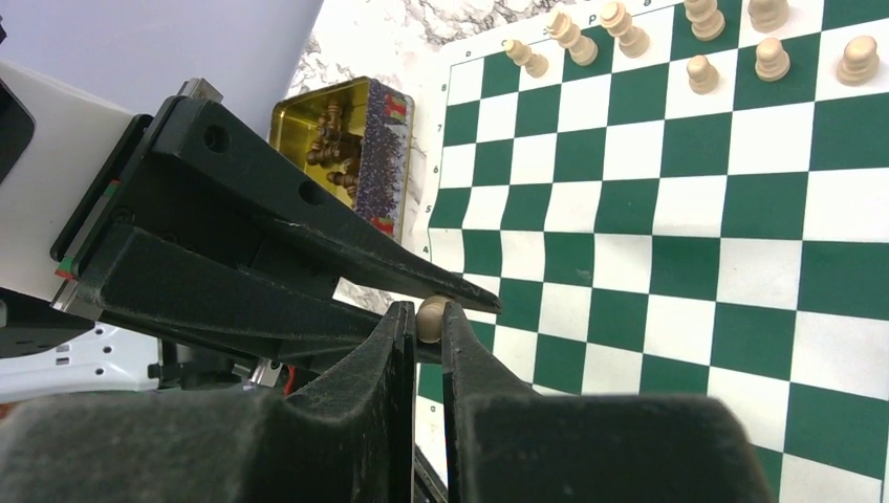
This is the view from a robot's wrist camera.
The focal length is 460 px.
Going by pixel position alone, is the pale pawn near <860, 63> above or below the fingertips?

above

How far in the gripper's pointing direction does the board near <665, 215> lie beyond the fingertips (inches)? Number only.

4.6

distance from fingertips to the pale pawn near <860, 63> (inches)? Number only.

9.1

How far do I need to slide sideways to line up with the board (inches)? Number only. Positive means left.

-5.5

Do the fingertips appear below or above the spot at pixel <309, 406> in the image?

above

